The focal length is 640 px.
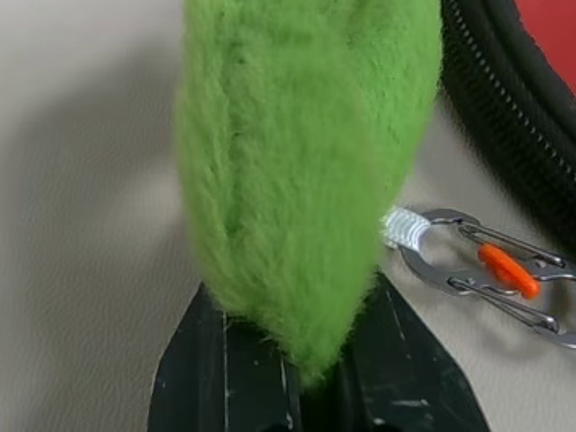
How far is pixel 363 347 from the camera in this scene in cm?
6.7

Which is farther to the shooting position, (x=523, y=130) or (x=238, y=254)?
(x=523, y=130)

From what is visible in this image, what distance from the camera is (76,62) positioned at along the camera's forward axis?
0.455ft

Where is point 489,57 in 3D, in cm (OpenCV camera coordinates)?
(3.7, -3.0, 12.3)

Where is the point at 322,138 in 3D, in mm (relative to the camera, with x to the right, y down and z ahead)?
(3, -8, 63)

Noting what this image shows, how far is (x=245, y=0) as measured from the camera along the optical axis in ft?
0.207

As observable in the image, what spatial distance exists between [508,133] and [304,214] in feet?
0.237

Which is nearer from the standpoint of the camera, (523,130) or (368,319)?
(368,319)

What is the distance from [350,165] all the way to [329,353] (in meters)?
0.019

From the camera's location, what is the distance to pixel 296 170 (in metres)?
0.062

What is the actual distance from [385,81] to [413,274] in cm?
5.2

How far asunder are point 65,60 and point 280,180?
0.318ft

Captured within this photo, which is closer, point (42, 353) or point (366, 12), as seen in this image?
point (366, 12)

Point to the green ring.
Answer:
[303,86]

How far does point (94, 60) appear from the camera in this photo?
13.9cm

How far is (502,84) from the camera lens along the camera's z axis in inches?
4.75

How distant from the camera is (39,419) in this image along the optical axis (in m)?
0.104

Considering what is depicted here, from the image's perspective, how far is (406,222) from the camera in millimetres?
119
